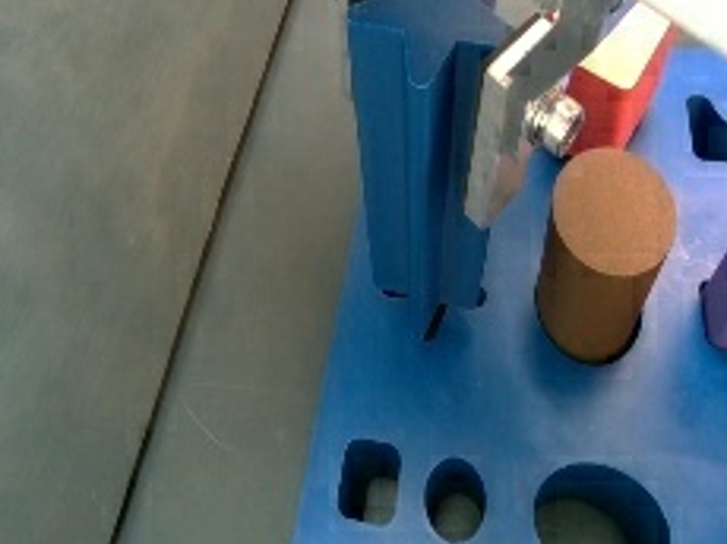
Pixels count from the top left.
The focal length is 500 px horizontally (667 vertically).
Looking through the camera, the brown cylinder @ (611, 219) is about 16.5 centimetres away.
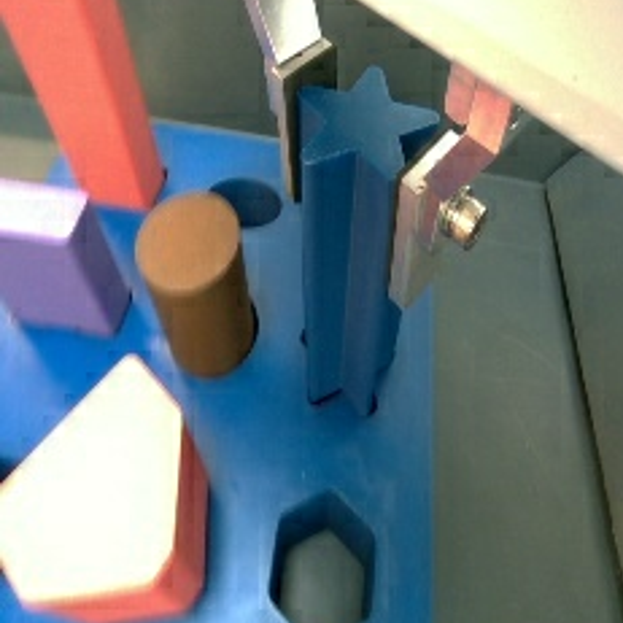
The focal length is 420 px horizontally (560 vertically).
Looking through the camera, the brown cylinder @ (190, 260) is about 16.1 centimetres away.
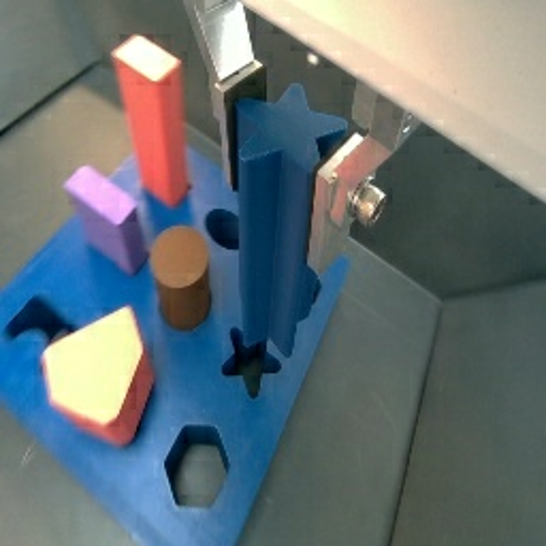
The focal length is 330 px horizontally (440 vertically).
Looking through the camera, the brown cylinder @ (180, 259) is about 23.2 centimetres away.
